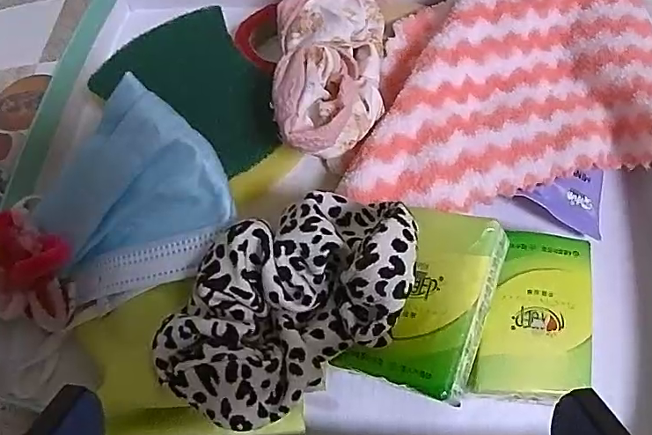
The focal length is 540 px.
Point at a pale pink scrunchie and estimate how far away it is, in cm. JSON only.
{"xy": [326, 77], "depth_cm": 19.8}
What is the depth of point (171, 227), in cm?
19.2
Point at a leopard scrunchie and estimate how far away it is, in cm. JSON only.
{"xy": [287, 305], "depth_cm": 16.8}
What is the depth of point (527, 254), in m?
0.19
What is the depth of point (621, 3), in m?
0.21
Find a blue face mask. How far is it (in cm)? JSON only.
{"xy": [139, 185], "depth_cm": 18.6}
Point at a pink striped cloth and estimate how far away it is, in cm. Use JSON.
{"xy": [543, 84], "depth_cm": 22.6}
